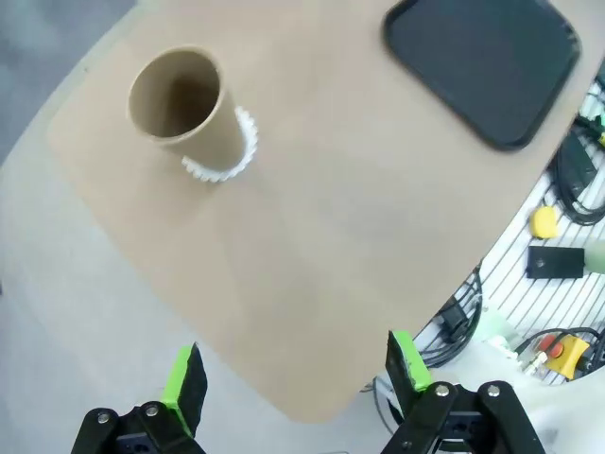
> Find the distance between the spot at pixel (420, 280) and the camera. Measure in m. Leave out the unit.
0.39
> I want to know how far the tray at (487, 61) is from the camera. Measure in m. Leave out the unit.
0.40
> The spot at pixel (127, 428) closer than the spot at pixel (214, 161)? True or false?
true
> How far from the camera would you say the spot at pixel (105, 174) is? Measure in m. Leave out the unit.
0.41
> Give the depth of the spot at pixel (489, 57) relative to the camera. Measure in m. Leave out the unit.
0.40
